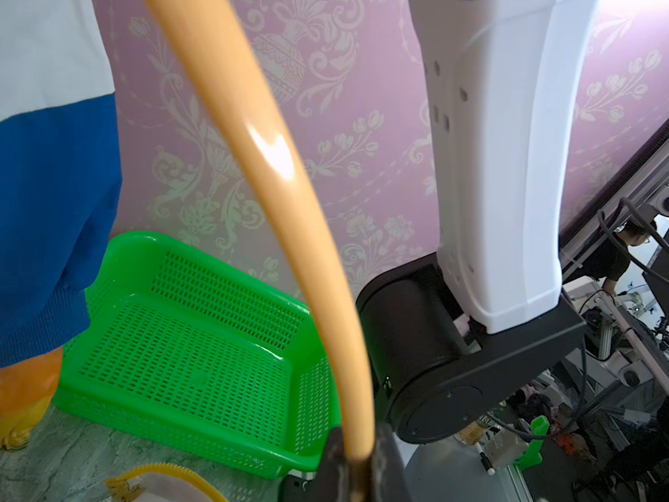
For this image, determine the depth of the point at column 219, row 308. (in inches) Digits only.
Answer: 25.9
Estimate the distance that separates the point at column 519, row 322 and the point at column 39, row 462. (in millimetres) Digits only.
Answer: 482
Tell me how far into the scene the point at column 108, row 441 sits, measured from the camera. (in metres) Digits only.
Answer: 0.472
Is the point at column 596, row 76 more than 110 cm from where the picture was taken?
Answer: No
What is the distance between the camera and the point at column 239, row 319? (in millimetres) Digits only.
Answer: 670
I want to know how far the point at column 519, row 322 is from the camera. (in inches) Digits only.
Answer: 8.7
